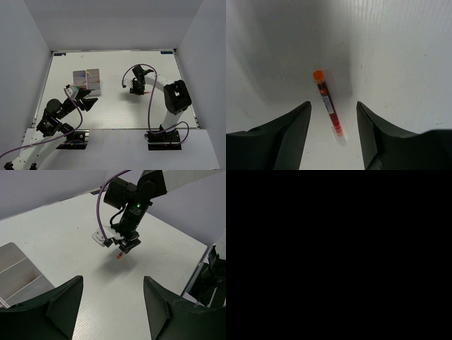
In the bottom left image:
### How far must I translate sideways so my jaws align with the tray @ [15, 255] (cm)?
Approximately 25.3 cm to the left.

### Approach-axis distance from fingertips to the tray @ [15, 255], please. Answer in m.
Roughly 0.163 m.

